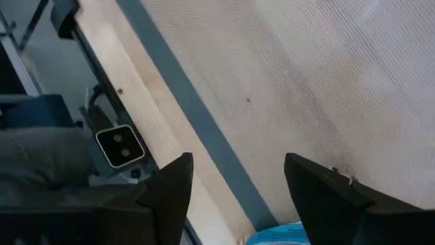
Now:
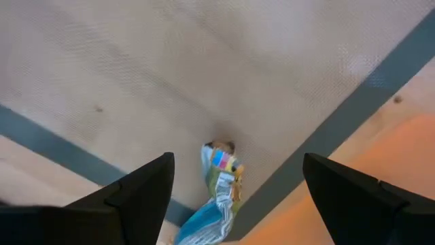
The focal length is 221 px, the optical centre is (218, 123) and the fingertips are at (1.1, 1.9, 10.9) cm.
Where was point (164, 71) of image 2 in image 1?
[316, 88]
